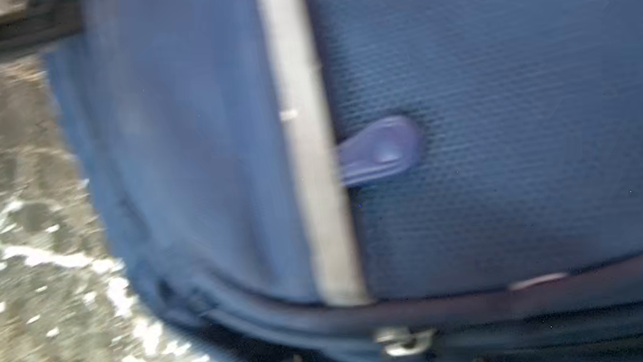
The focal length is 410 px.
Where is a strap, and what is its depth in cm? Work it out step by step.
Pixel: (307, 127)
Opposite edges: (266, 41), (312, 31)
Apparent size = √((312 - 266)² + (41 - 31)²) = 47 px
Physical size ≈ 1.2 cm
Distance = focal length · physical size / apparent size = 410 · 1.2 / 47 = 10.5 cm
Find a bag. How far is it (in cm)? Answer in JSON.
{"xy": [592, 153], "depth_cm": 9.0}
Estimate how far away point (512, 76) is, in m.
0.094
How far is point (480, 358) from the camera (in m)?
0.095
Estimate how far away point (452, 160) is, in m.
0.095
